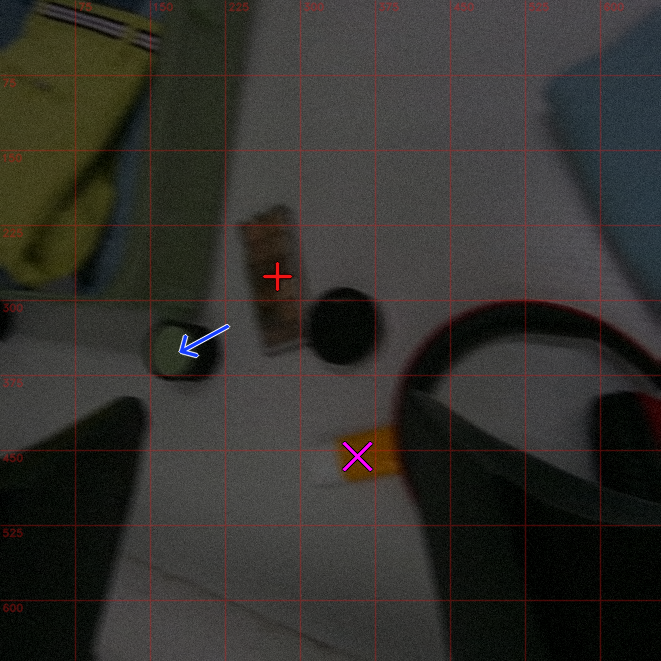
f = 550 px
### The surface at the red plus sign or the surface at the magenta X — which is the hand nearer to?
The surface at the magenta X.

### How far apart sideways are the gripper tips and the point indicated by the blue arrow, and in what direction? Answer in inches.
Left 3.6 in.

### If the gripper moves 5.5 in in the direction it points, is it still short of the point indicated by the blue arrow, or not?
Yes.

